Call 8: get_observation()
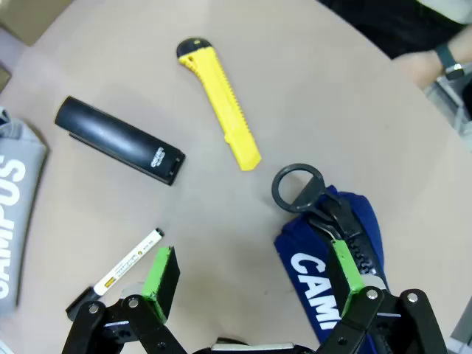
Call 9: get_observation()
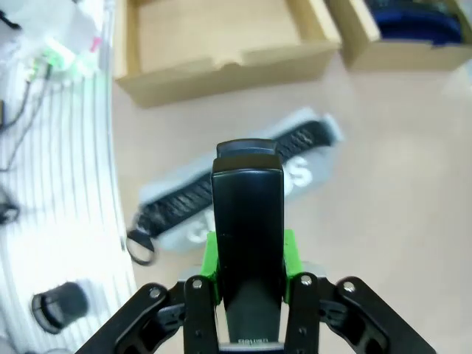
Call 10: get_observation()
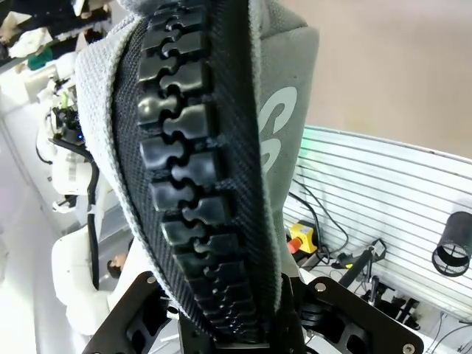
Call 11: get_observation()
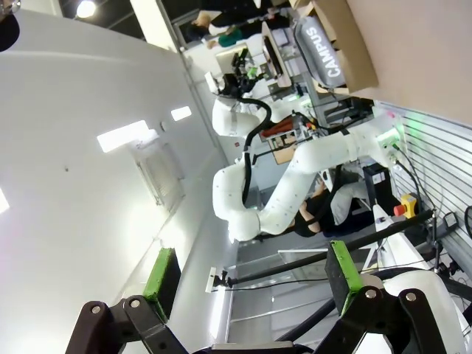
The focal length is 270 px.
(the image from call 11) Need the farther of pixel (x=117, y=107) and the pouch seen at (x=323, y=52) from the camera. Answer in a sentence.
Of pixel (x=117, y=107) and the pouch seen at (x=323, y=52), the more distant from the viewpoint is pixel (x=117, y=107).
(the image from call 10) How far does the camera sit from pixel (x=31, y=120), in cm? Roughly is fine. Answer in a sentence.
Seen from the camera, pixel (x=31, y=120) lies at a depth of 387 cm.
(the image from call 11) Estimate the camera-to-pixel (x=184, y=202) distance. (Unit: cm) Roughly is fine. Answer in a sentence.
Looking through the camera, pixel (x=184, y=202) is about 342 cm away.
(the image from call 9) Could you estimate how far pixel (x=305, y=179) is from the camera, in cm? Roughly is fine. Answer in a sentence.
Pixel (x=305, y=179) appears at a camera distance of 29 cm.
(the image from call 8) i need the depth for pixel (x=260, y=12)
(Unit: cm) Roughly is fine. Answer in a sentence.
Pixel (x=260, y=12) appears at a camera distance of 27 cm.
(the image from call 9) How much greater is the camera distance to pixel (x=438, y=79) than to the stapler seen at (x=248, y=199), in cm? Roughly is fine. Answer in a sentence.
Seen from the camera, pixel (x=438, y=79) lies further off than the stapler seen at (x=248, y=199) by about 21 cm.
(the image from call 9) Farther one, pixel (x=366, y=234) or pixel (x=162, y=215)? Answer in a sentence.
Looking at pixel (x=366, y=234) and pixel (x=162, y=215), the one further back is pixel (x=366, y=234).
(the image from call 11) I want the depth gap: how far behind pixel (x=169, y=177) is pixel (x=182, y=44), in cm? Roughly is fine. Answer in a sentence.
The front-to-back separation from pixel (x=169, y=177) back to pixel (x=182, y=44) is 172 cm.
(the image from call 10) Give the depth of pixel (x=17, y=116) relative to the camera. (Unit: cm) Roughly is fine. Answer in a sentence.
The z-distance from the camera to pixel (x=17, y=116) is 365 cm.
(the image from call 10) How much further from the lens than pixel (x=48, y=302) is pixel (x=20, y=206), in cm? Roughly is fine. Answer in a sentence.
The depth of pixel (x=20, y=206) exceeds that of pixel (x=48, y=302) by 67 cm.
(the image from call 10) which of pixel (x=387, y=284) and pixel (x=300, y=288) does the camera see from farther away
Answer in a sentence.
Between pixel (x=300, y=288) and pixel (x=387, y=284), the one that lies farther from the camera is pixel (x=387, y=284).
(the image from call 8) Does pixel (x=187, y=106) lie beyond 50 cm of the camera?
No
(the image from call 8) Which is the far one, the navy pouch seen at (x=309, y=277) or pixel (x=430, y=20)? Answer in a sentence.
Comparing the navy pouch seen at (x=309, y=277) with pixel (x=430, y=20), the object at greater depth is pixel (x=430, y=20).
